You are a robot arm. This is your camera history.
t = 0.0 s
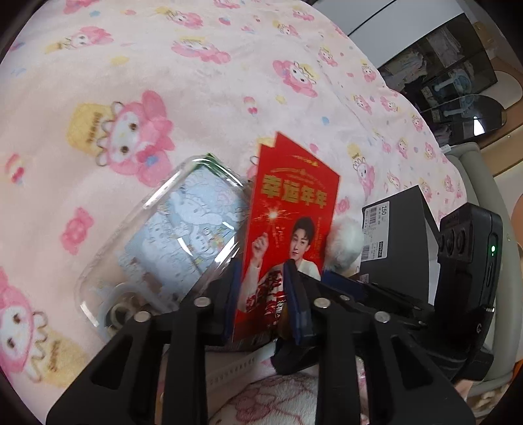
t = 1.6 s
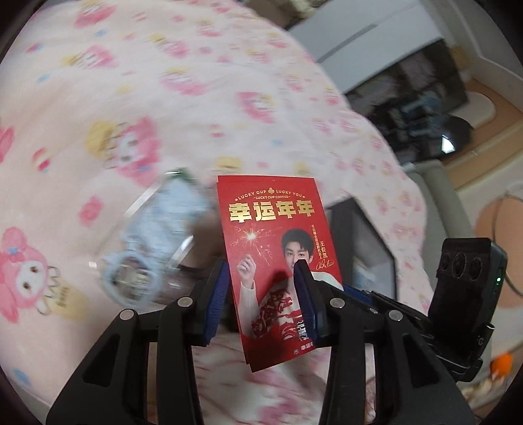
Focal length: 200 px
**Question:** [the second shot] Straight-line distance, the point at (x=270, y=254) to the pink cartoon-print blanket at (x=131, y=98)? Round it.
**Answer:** 0.24 metres.

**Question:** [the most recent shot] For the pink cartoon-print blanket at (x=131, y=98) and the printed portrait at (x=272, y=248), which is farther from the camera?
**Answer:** The pink cartoon-print blanket.

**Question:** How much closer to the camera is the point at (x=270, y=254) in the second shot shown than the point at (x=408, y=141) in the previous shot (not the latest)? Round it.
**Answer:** 0.46 metres.

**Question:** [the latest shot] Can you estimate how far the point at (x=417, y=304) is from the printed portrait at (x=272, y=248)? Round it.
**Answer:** 0.79 metres.

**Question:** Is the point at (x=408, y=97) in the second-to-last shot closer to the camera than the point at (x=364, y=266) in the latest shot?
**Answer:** No.

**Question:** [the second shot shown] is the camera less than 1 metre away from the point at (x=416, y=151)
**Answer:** No.

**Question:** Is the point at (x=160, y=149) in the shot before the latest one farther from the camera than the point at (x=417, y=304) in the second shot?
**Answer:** No.

